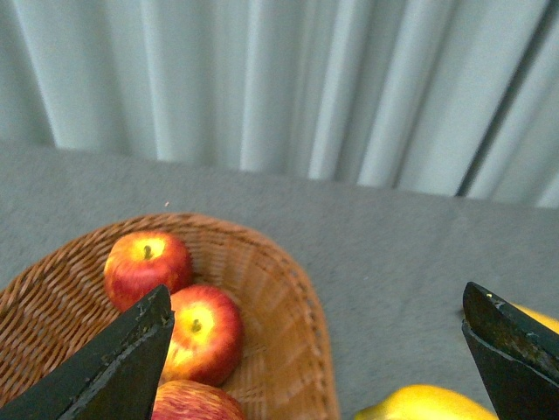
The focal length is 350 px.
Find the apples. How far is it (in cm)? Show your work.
Position in the image: (147, 262)
Endpoints: (104, 280), (187, 250)
Size in the image = sqrt((187 - 104)^2 + (280 - 250)^2) = 88 px
Physical size: about 6.8 cm
Depth = focal length * physical size / size in the image = 350 * 6.8 / 88 = 27.0 cm
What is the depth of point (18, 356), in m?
0.248
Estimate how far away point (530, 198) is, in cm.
58.5
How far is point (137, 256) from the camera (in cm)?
27.3
